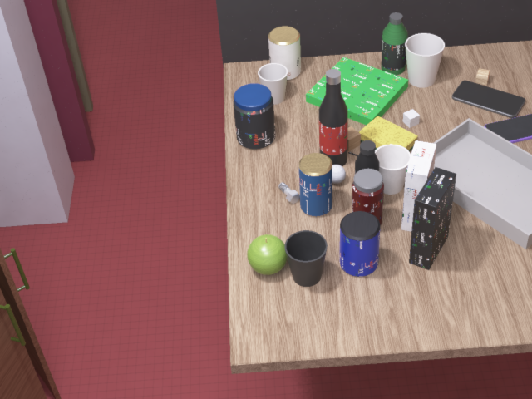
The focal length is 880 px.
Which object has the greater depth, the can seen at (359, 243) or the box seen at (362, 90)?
The farther one is the box.

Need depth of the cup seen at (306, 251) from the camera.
I'd estimate 1.68 meters.

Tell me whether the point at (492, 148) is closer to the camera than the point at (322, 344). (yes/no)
No.

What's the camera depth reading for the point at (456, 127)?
It's 1.90 meters away.

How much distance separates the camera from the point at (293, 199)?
Maybe 1.81 meters.

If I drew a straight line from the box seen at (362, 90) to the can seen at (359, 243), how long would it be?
My estimate is 0.55 meters.

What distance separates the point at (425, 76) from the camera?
2.03 meters or so.

